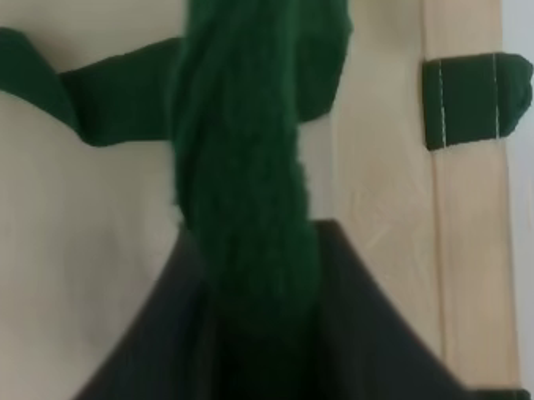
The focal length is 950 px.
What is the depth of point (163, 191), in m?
0.438
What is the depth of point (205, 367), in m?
0.087
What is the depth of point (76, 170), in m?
0.445
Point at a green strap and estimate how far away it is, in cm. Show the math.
Position in the image: (474, 96)
Opposite edges: (423, 105), (531, 93)
Apparent size = √((531 - 423)² + (105 - 93)²) = 109 px
Physical size ≈ 5.0 cm
Distance = focal length × physical size / apparent size = 950 × 5.0 / 109 = 43.6 cm
